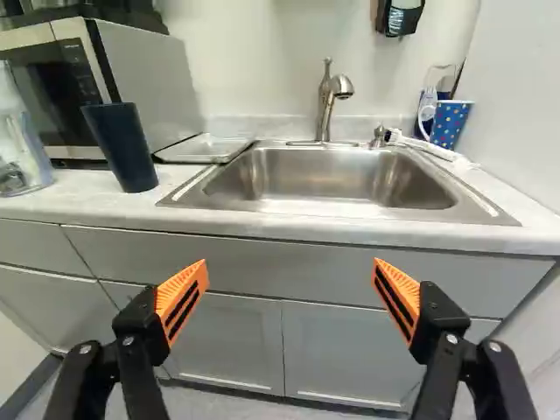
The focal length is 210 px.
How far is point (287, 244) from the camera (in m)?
0.364
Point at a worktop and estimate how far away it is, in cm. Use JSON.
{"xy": [84, 206], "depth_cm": 40.3}
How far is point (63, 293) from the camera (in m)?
0.540
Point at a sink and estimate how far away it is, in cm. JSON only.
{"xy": [329, 180], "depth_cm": 76.3}
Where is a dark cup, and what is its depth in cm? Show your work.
Pixel: (127, 153)
Opposite edges: (104, 153), (144, 135)
Size in pixels = sqrt((144 - 104)^2 + (153 - 135)^2) = 44 px
Real size ≈ 8.1 cm
Depth = focal length * real size / size in pixels = 210 * 8.1 / 44 = 38.7 cm
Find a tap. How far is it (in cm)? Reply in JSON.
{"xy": [325, 105], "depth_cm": 64.8}
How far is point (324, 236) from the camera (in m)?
0.348
